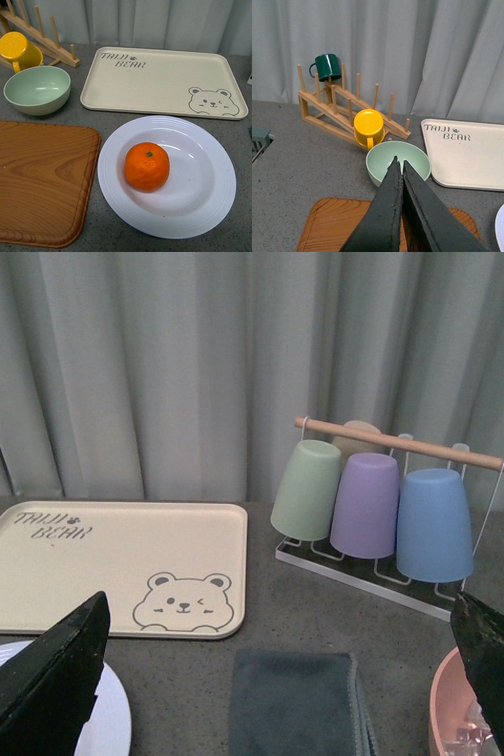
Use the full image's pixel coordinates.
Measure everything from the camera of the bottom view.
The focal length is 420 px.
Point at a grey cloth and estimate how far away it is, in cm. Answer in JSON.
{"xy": [295, 704], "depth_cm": 37.8}
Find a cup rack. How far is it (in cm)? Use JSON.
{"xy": [408, 442], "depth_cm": 48.8}
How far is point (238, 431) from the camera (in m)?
0.667
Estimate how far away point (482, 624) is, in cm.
8.8
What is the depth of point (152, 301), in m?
0.560
